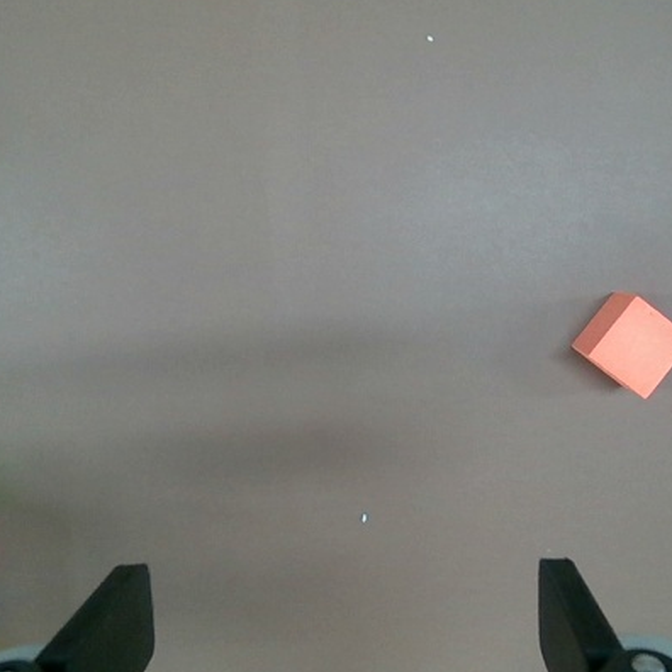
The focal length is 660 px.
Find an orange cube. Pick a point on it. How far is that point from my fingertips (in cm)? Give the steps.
Where the fingertips would meet: at (346, 572), depth ≈ 16.4 cm
Orange cube: at (628, 340), depth ≈ 52.7 cm
Forward = object depth - fingertip depth = 52.7 - 16.4 = 36.3 cm
Right of the fingertips ≈ 20.3 cm
Down from the fingertips ≈ -5.4 cm
Total distance = √(forward² + right² + down²) = √(36.3² + 20.3² + (-5.4)²) = 41.9 cm
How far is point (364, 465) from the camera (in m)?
0.60
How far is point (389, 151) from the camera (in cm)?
57.2
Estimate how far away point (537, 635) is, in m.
0.61
